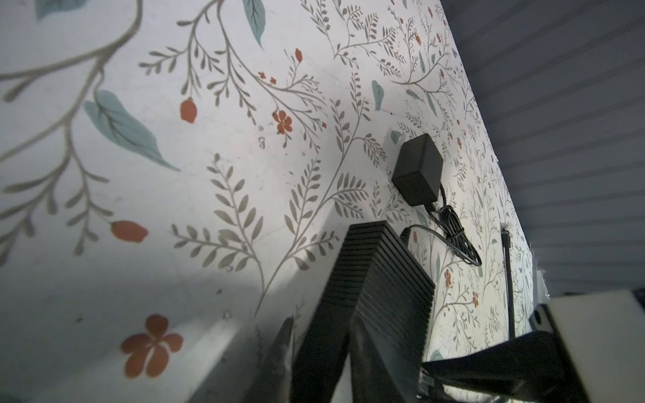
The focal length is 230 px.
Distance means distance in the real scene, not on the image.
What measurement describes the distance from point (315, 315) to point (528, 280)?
0.587 metres

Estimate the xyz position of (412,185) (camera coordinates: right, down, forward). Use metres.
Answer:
(0.075, -0.012, 0.190)

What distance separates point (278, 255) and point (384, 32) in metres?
0.250

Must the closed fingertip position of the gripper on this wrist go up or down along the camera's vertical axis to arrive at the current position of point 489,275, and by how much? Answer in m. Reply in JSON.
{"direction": "down", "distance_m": 0.049}

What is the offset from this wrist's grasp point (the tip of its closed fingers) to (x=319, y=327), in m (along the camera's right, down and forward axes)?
(-0.001, 0.006, 0.014)

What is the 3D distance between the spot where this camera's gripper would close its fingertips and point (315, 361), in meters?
0.015

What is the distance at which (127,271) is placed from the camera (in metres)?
0.074

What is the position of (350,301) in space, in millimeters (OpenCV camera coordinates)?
(13, 44, 107)

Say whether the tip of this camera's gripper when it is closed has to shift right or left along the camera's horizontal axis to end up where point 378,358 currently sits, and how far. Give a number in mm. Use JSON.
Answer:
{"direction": "right", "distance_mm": 18}

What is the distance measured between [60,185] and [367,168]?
15.8 cm

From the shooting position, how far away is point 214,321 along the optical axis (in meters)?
0.088

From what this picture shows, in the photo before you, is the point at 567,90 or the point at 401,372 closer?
the point at 401,372

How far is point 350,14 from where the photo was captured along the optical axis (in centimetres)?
20.3

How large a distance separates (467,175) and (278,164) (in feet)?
1.068

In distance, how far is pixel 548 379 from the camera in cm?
12.0

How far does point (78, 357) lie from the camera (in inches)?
2.54

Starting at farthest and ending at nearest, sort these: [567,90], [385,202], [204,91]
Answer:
[567,90] → [385,202] → [204,91]

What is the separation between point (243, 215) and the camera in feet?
0.340

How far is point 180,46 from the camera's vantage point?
0.099 metres

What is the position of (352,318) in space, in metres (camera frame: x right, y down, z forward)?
(0.013, 0.049, 0.101)

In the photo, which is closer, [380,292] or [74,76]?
[74,76]

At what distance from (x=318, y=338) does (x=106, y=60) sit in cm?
13.3

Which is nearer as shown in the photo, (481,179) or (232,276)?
(232,276)

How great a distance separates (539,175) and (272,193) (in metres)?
0.657

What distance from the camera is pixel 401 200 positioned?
0.201 metres

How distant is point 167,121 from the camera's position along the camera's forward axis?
9.0cm

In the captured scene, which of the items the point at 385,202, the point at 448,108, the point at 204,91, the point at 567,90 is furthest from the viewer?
the point at 567,90
